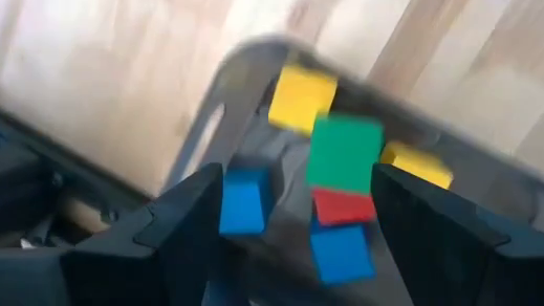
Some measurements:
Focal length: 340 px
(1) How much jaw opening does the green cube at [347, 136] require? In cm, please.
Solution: ~3.0 centimetres
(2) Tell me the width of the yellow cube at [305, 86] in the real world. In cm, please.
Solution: ~3.0 centimetres
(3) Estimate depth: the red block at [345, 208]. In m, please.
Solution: ~0.180 metres
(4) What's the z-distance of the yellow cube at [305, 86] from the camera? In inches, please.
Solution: ~7.0 inches
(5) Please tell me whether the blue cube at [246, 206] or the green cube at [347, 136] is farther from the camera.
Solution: The blue cube
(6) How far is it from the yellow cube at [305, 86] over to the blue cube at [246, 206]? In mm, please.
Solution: ~76 millimetres
